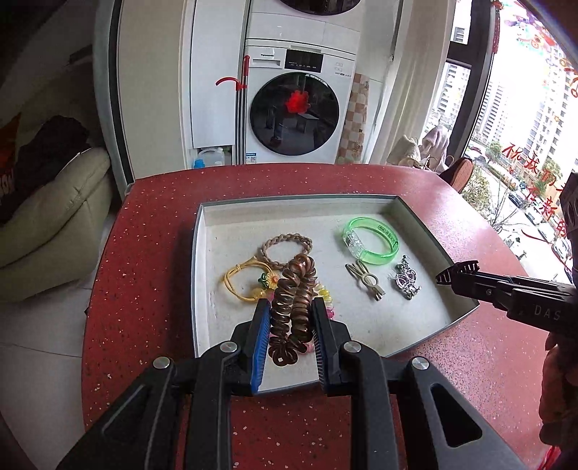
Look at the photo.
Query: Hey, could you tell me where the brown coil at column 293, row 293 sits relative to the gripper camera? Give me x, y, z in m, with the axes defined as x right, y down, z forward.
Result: (0.001, 0.025, 0.119)
